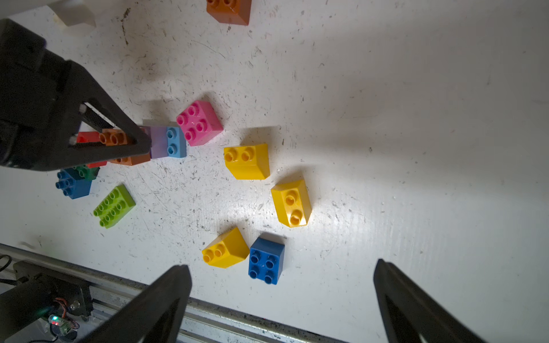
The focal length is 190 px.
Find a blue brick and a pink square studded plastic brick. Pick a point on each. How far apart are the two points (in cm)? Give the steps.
Blue brick: pixel (266, 250), depth ≈ 19.1 cm
Pink square studded plastic brick: pixel (199, 123), depth ≈ 18.3 cm
Offset in the image plane ≈ 13.3 cm
Depth offset = 19.1 - 18.3 = 0.8 cm
Distance = √(offset in the image plane² + depth offset²) = √(13.3² + 0.8²) = 13.3 cm
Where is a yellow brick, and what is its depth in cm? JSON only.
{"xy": [227, 250], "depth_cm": 19.0}
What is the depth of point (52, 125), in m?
0.123
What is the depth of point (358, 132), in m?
0.165
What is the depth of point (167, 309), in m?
0.085
